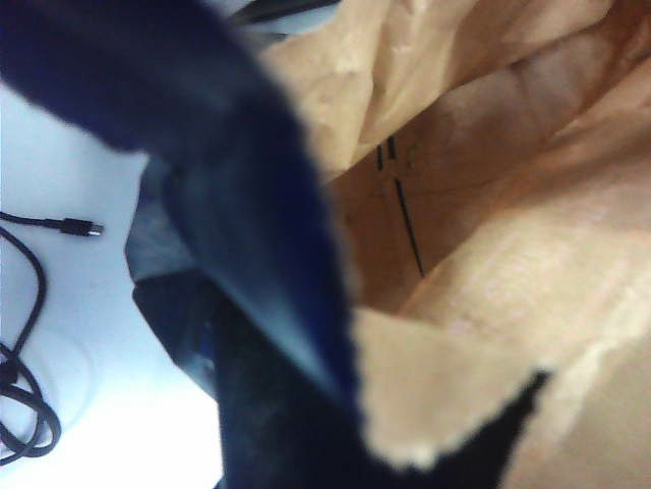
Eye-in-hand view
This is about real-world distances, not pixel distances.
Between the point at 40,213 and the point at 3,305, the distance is 6.2 cm.
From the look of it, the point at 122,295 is 30.7 cm from the camera.
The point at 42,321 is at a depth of 29.5 cm.
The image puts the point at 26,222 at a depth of 29.8 cm.
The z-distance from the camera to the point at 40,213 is 30.2 cm.
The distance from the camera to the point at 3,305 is 29.1 cm.
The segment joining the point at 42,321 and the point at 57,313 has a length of 1.0 cm.
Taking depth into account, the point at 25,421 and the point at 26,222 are 12.4 cm apart.
